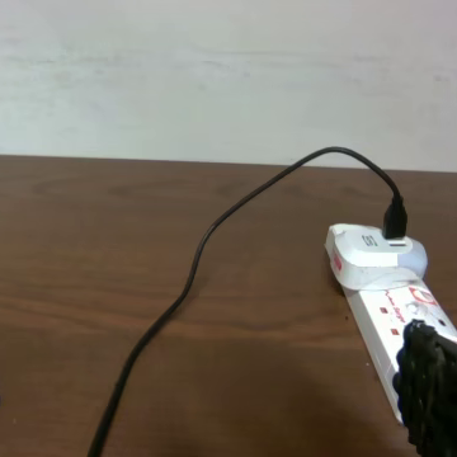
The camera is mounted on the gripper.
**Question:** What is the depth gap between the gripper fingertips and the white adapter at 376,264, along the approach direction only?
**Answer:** That'd be 0.211 m.

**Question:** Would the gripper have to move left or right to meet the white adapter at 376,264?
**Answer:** Easy: right.

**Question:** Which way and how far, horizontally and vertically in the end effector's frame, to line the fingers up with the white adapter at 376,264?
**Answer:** It's 0.149 m right and 0.090 m down in the gripper's frame.

